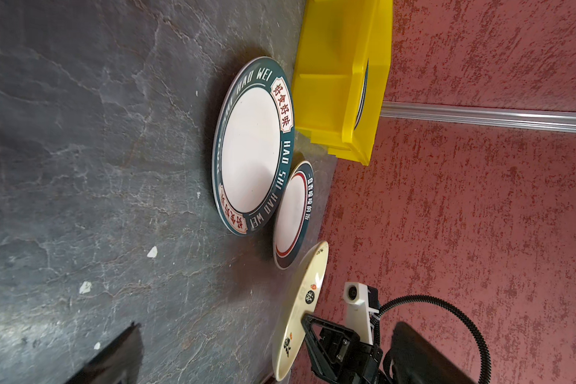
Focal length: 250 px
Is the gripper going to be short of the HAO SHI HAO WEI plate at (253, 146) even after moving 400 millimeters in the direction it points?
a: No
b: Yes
a
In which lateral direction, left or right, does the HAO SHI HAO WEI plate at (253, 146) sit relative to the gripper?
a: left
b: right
a
